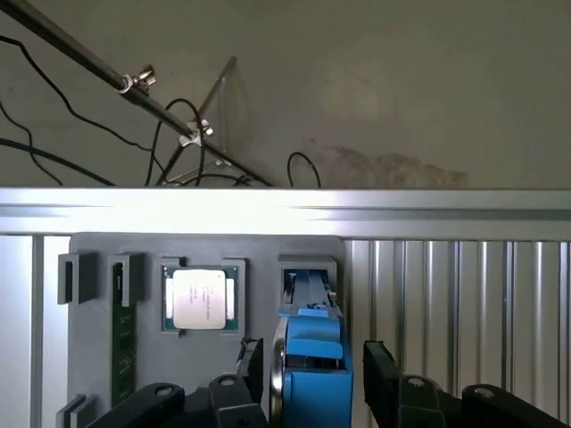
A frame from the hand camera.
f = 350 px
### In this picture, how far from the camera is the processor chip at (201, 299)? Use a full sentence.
The camera sees the processor chip at (201, 299) at a depth of 10 in.

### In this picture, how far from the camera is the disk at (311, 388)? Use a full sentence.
From the viewpoint of this photo, the disk at (311, 388) is 4 in away.

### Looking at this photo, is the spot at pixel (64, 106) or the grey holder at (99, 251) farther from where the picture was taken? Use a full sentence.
Of the spot at pixel (64, 106) and the grey holder at (99, 251), the camera is farther from the spot at pixel (64, 106).

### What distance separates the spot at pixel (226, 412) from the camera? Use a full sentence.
From the lens, the spot at pixel (226, 412) is about 3 in away.

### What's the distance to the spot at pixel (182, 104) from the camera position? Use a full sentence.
The distance between the lens and the spot at pixel (182, 104) is 44 in.

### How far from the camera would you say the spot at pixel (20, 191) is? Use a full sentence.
The camera is separated from the spot at pixel (20, 191) by 11 in.

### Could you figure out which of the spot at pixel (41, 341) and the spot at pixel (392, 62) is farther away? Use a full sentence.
Measured from the camera, the farther of the spot at pixel (41, 341) and the spot at pixel (392, 62) is the spot at pixel (392, 62).

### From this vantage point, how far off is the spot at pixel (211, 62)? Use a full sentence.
The picture puts the spot at pixel (211, 62) at a depth of 44 in.

